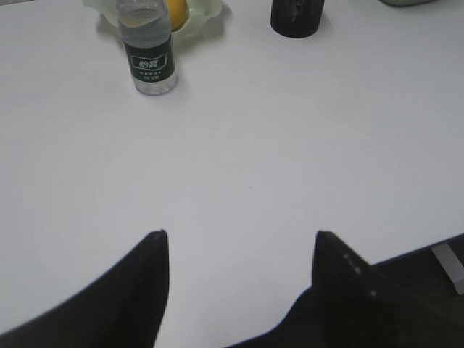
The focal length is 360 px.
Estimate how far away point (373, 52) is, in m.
0.539
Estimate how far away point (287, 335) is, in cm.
30.9
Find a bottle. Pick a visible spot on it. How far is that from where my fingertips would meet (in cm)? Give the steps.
Where the fingertips would meet: at (238, 255), depth ≈ 12.0 cm
Bottle: at (143, 19), depth ≈ 39.0 cm
Forward = object depth - fingertip depth = 39.0 - 12.0 = 27.0 cm
Right of the fingertips ≈ -9.8 cm
Down from the fingertips ≈ -18.5 cm
Total distance = √(forward² + right² + down²) = √(27.0² + (-9.8)² + (-18.5)²) = 34.2 cm
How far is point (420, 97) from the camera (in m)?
0.485
